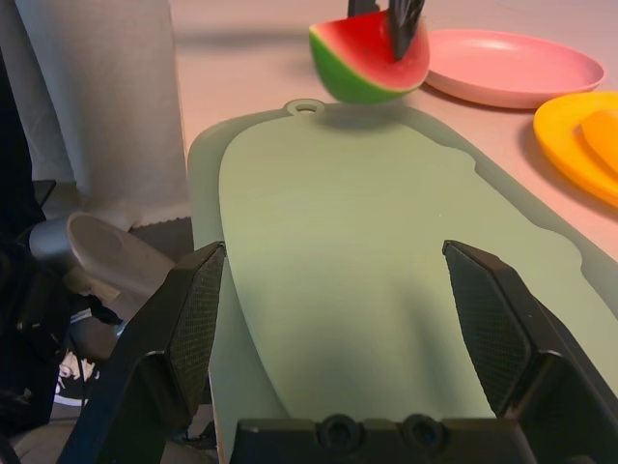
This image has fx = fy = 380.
Along the camera's viewing axis, the spot at pixel (543, 238) is 21.1 cm out.
Measured point to point, the spot at pixel (316, 144) and the spot at pixel (210, 140) are 8.4 cm apart.
The z-distance from the camera to the spot at pixel (210, 140) is 29.8 cm.
Relative to the camera, the spot at pixel (268, 95) sits at a depth of 36.1 cm.
